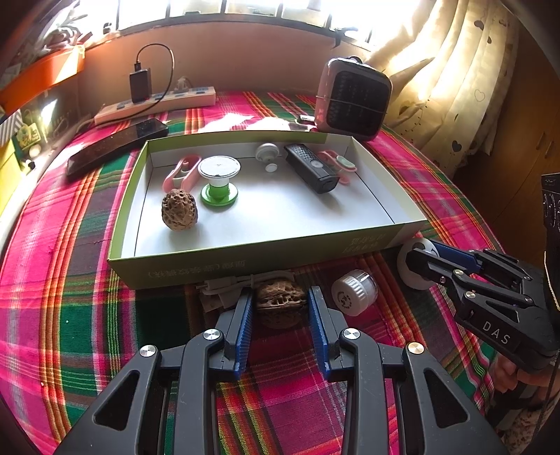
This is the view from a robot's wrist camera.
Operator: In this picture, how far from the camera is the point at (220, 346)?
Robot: 7 centimetres, roughly.
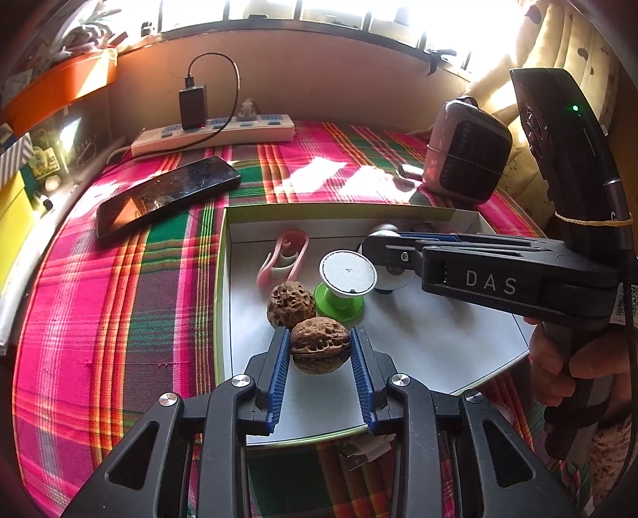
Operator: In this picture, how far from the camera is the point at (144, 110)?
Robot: 32 centimetres, roughly.
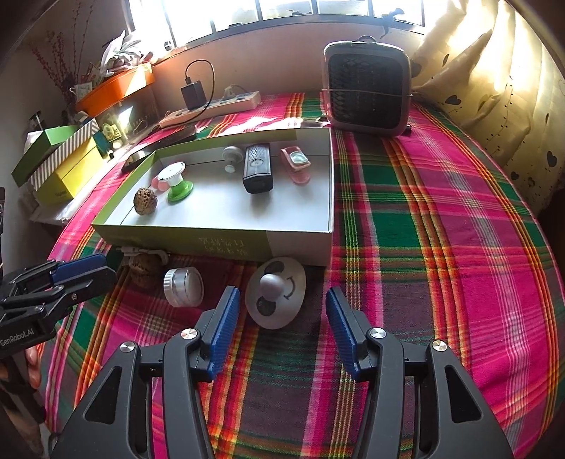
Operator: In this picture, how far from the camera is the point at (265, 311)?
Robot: 11 centimetres, roughly.
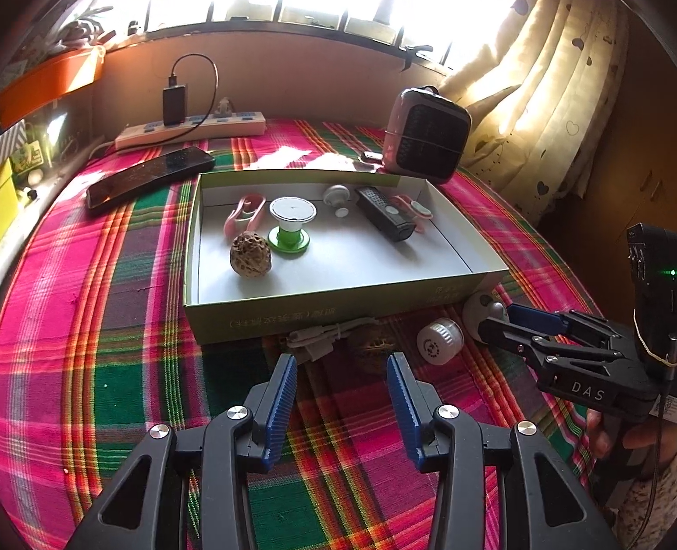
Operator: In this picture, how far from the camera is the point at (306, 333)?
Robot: 14 centimetres, roughly.
